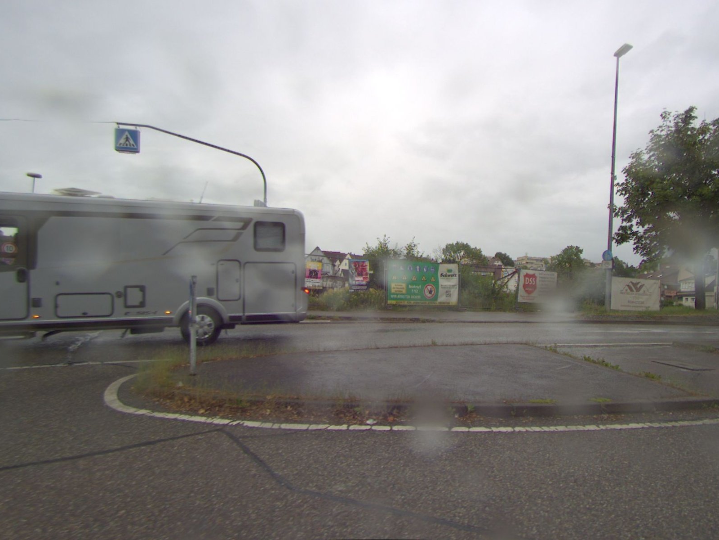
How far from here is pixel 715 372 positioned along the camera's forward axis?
646 centimetres

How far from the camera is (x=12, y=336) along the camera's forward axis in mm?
7624

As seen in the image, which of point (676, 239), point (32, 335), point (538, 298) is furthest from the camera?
point (538, 298)

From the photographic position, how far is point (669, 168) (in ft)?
55.6

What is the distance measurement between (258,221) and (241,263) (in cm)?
84

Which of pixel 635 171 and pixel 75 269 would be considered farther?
pixel 635 171

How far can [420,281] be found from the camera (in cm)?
1806

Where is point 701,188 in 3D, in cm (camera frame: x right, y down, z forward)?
(1272, -291, 1586)

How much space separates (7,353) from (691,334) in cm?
1495

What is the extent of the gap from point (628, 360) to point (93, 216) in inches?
361

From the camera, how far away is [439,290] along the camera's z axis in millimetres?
18533

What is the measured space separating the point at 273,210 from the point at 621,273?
2218cm

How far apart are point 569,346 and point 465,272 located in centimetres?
1634

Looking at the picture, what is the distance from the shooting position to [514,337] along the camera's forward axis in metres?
8.93

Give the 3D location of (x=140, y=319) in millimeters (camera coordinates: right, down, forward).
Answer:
(-3935, 860, 8173)

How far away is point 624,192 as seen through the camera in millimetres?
18127

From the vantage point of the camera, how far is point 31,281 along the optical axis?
762cm

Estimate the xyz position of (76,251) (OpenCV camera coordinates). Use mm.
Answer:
(-4827, -295, 7824)

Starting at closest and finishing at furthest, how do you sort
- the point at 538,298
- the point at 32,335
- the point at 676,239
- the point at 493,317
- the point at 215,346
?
the point at 215,346 < the point at 32,335 < the point at 493,317 < the point at 676,239 < the point at 538,298

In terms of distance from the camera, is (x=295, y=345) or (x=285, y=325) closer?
(x=295, y=345)

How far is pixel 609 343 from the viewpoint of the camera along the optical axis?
9.08 meters

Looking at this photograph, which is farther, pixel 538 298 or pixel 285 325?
pixel 538 298

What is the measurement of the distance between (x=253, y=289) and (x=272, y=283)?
375 millimetres
